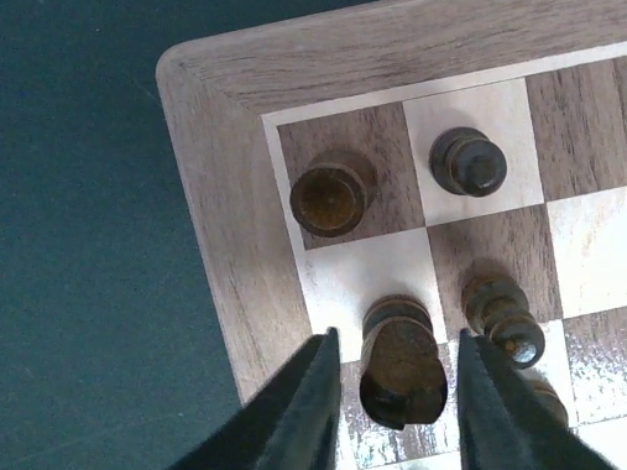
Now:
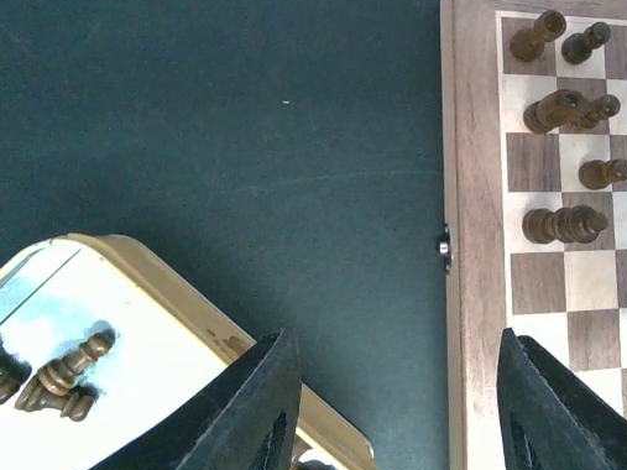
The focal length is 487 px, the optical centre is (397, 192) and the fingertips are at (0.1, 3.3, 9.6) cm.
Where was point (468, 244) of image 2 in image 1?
out of view
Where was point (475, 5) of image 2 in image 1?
[213, 116]
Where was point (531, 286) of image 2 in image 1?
out of view
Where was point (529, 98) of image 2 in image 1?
[371, 289]
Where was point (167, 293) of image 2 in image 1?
out of view
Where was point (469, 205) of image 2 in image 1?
out of view
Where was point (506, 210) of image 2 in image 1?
out of view
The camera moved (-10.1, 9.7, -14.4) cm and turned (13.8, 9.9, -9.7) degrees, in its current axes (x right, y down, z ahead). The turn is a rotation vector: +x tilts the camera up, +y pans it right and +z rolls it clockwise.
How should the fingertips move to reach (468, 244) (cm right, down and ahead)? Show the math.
In image 1: out of view, so can't triangulate
Estimated depth: about 23.9 cm
Right of the camera = (x - centre x) * depth / focal length = (468 - 397) * 23.9 / 487 = 3.5 cm
Down from the camera = (y - centre y) * depth / focal length = (244 - 192) * 23.9 / 487 = 2.6 cm
From the fingertips = (right, down, depth) - fingertips = (3.5, 2.6, 23.9) - (0.1, 3.3, 9.6) = (3.4, -0.7, 14.3) cm
Would closing now pinch that exact spot? no
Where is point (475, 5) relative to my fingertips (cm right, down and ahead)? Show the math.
In image 1: (213, 116)
Lens distortion: small
With the camera's turn undone = (213, 116) rotated by (-13.8, -9.9, 9.7) degrees = (120, 193)
Parallax in x = 120 - 475 = -355 px
Pixels from centre = 120 - 397 = -277 px
Depth = (focal length * move right - pixels from centre * move ahead) / parallax = (487 * (-10.1) - (-277) * (-14.4)) / (-355) = (-4918.7 - 3988.8) / (-355) = -8907.5 / (-355) = 25.1 cm
Right of the camera = (x - centre x) * depth / focal length = (475 - 397) * 25.1 / 487 = 4.0 cm
Down from the camera = (y - centre y) * depth / focal length = (5 - 192) * 25.1 / 487 = -9.6 cm
From the fingertips = (right, down, depth) - fingertips = (4.0, -9.6, 25.1) - (0.1, 3.3, 9.6) = (3.9, -12.9, 15.5) cm
Would closing now pinch that exact spot? no
